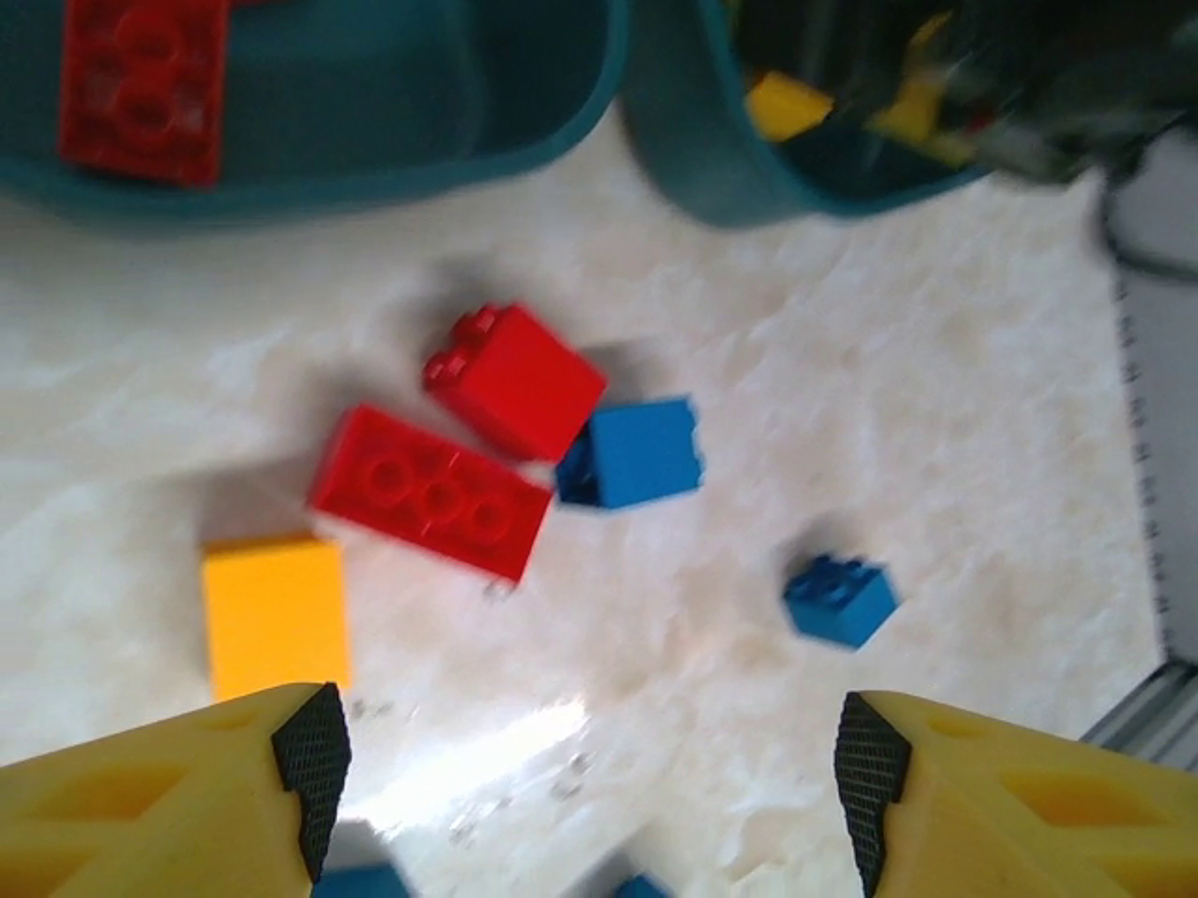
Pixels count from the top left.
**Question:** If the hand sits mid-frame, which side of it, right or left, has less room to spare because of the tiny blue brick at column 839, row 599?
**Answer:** right

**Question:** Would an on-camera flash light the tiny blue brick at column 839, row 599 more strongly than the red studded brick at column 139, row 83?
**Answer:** no

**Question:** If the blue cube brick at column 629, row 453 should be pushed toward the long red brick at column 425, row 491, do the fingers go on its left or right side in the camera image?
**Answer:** right

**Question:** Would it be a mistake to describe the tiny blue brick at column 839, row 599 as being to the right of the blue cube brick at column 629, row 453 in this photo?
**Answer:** no

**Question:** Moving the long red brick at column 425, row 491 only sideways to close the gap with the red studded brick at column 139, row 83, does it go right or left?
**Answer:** left

